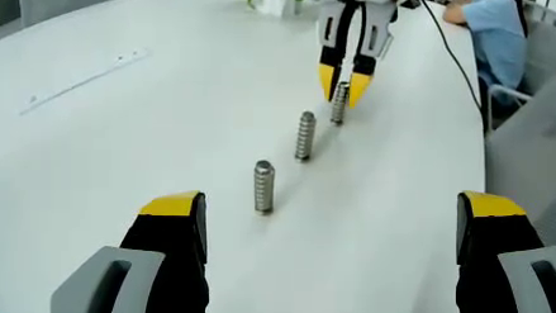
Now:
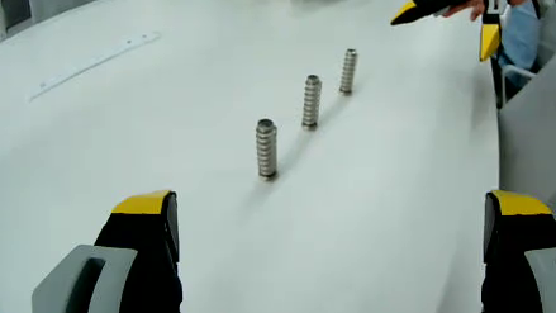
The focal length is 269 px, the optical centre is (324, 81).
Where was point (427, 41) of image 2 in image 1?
[416, 65]
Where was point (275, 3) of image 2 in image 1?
[266, 21]
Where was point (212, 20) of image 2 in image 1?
[203, 38]
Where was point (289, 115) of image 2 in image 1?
[282, 146]
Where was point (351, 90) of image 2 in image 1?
[342, 120]
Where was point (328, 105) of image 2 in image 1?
[320, 136]
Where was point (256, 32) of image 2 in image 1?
[248, 53]
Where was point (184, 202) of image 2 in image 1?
hidden
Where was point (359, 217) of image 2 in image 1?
[351, 248]
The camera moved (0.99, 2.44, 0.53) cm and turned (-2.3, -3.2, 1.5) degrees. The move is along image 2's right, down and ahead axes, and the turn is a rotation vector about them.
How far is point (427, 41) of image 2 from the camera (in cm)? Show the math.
Match in image 1: (416, 65)
Lens distortion: too large to triangulate
Estimated depth ≈ 55.3 cm
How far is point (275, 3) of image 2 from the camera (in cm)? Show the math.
Match in image 1: (266, 21)
Lens distortion: small
Without the rotation = (266, 21) rotated by (2.3, 3.2, -1.5) degrees = (279, 12)
Shift in y = 12 - 3 = 9 px, too small to triangulate
Estimated depth ≈ 68.3 cm
